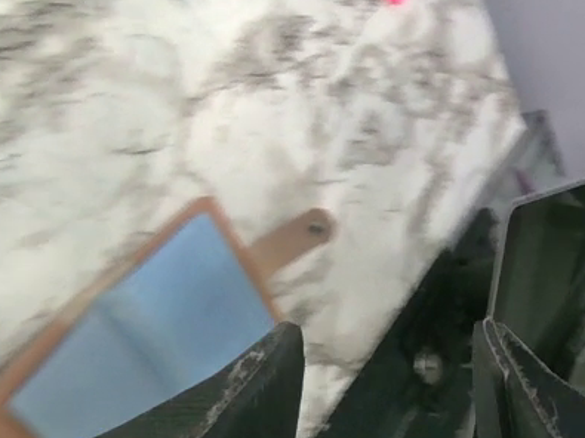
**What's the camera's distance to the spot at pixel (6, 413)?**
26.4 cm

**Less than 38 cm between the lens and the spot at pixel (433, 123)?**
no

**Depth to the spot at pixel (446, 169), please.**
55.2 cm

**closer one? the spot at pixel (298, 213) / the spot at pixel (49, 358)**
the spot at pixel (49, 358)

